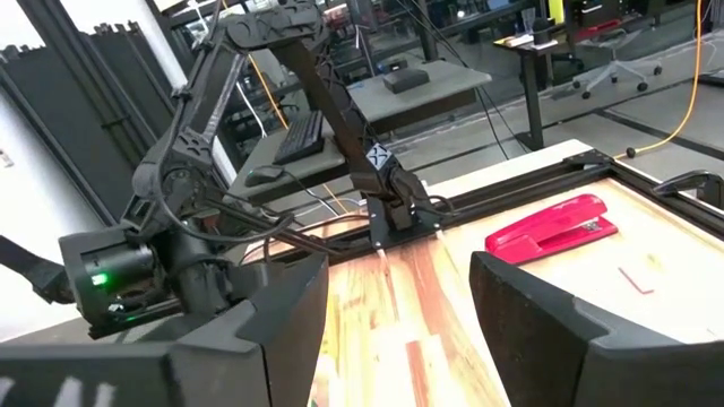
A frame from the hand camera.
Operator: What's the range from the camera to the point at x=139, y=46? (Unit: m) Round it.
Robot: 2.8 metres.
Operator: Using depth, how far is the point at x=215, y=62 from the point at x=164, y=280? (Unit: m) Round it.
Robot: 0.2 metres.
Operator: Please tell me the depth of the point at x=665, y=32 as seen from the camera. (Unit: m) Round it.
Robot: 3.3 metres.
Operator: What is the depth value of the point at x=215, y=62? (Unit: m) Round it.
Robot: 0.4 metres.
